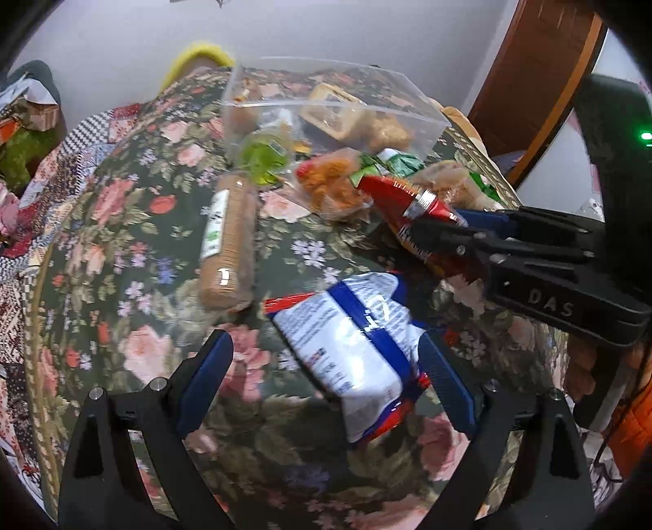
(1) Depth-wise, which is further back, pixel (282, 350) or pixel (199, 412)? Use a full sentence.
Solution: Of the two, pixel (282, 350) and pixel (199, 412), the farther is pixel (282, 350).
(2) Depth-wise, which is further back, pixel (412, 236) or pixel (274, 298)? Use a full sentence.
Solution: Of the two, pixel (412, 236) and pixel (274, 298), the farther is pixel (274, 298).
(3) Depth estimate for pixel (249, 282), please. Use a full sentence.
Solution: The picture puts pixel (249, 282) at a depth of 0.162 m.
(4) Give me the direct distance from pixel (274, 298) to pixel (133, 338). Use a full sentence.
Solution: In the real scene, pixel (274, 298) and pixel (133, 338) are separated by 0.116 m, point to point.
